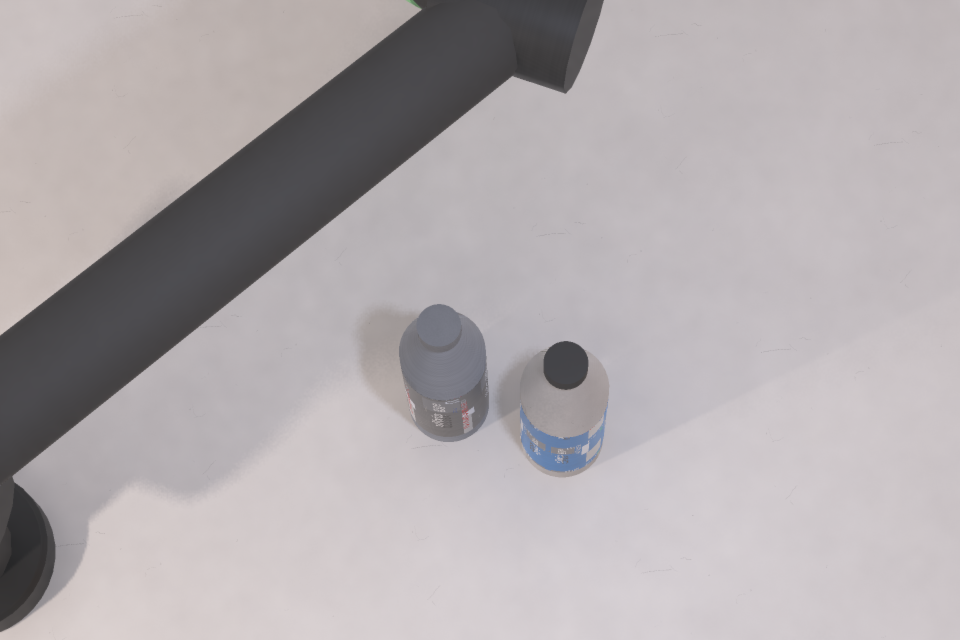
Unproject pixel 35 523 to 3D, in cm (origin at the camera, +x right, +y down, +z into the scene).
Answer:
(-32.3, 14.8, 151.9)

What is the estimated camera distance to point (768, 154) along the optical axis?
5.365 ft

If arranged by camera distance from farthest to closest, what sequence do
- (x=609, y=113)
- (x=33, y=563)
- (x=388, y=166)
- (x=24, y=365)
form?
(x=609, y=113)
(x=33, y=563)
(x=388, y=166)
(x=24, y=365)

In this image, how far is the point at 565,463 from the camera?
151.7cm

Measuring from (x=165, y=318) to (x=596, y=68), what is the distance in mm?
528

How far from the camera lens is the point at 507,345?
5.219 feet

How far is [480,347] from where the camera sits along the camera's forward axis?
144.5 centimetres

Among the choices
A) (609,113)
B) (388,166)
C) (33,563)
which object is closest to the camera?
(388,166)

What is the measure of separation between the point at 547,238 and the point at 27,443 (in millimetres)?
517

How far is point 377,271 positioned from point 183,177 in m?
0.173

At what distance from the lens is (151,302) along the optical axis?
1.256 metres

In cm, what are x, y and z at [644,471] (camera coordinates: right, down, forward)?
(12.3, 11.3, 155.7)

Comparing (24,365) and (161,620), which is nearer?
(24,365)

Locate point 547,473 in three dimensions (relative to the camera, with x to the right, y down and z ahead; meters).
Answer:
(0.050, 0.114, 1.554)

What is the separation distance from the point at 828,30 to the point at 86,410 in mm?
718

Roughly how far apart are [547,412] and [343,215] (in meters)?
0.293

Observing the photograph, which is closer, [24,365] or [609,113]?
[24,365]

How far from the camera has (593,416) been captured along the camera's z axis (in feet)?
4.696

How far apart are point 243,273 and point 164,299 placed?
0.180 feet

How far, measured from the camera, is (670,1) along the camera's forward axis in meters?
1.679

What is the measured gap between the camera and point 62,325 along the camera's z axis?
1242 mm

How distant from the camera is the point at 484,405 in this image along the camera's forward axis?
153.6cm
